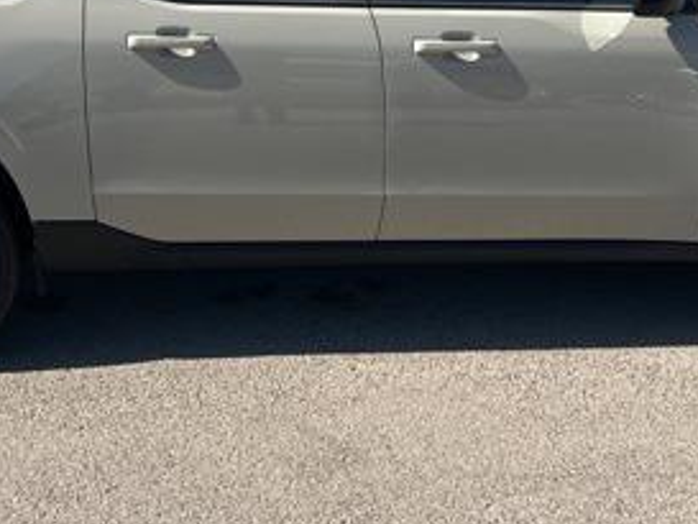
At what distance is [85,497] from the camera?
3.59 m

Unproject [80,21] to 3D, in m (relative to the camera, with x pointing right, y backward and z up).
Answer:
(-0.86, -4.07, 0.77)

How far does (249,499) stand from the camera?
360cm

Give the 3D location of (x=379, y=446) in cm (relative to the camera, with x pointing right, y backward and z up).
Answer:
(9, -390, -54)

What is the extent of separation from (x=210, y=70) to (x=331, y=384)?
3.64 feet

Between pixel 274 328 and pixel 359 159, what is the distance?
85 cm

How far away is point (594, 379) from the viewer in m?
4.38

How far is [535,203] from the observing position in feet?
14.5

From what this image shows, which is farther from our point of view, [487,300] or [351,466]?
[487,300]

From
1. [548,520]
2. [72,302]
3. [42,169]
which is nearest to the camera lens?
[548,520]

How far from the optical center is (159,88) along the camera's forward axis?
411cm

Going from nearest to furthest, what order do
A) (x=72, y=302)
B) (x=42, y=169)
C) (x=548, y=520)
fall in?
1. (x=548, y=520)
2. (x=42, y=169)
3. (x=72, y=302)

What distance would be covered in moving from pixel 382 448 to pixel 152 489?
27.4 inches

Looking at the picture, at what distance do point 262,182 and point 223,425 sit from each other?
0.81 meters

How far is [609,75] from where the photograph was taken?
14.0 ft

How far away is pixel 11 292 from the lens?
4332 millimetres

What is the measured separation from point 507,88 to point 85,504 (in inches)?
73.8

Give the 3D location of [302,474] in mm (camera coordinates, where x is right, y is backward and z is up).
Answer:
(-133, -3737, -602)

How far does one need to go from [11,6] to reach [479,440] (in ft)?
6.56

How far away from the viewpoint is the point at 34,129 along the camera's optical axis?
4112mm

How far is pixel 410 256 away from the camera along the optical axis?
14.6 feet

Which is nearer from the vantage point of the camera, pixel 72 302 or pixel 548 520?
pixel 548 520

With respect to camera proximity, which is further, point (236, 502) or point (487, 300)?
point (487, 300)
